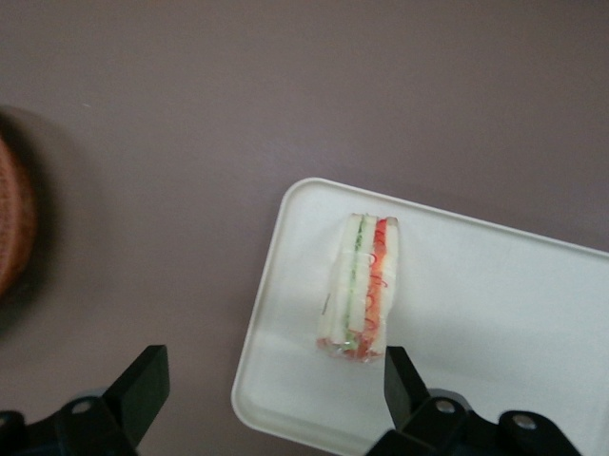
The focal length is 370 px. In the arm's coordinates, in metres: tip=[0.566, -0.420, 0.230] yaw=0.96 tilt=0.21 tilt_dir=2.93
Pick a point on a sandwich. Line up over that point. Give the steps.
Sandwich: pixel (361, 290)
Where the gripper would land: (311, 288)
Error right in the image ≈ 0.046 m
Error up in the image ≈ 0.008 m
Image right, in the arm's axes = (cos(yaw), sin(yaw)) = (cos(0.96), sin(0.96)) = (0.574, 0.819)
Image up, in the arm's axes = (-sin(yaw), cos(yaw)) = (-0.819, 0.574)
Move = error right × image right + error up × image up = 0.046 × (0.574, 0.819) + 0.008 × (-0.819, 0.574) = (0.020, 0.042) m
New position = tip + move = (0.566, -0.420) + (0.020, 0.042) = (0.586, -0.378) m
Length of the move = √(0.020² + 0.042²) = 0.047 m
Already lined up (within 0.02 m)? 0.047 ≥ 0.02, so no
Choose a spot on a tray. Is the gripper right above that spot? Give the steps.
Tray: pixel (495, 304)
Where the gripper would land: (311, 288)
Error right in the image ≈ 0.184 m
Error up in the image ≈ -0.017 m
Image right, in the arm's axes = (cos(yaw), sin(yaw)) = (cos(0.96), sin(0.96)) = (0.574, 0.819)
Image up, in the arm's axes = (-sin(yaw), cos(yaw)) = (-0.819, 0.574)
Move = error right × image right + error up × image up = 0.184 × (0.574, 0.819) + (-0.017) × (-0.819, 0.574) = (0.120, 0.141) m
New position = tip + move = (0.566, -0.420) + (0.120, 0.141) = (0.686, -0.279) m
Length of the move = √(0.120² + 0.141²) = 0.185 m
Lined up (within 0.02 m)? 0.185 ≥ 0.02, so no
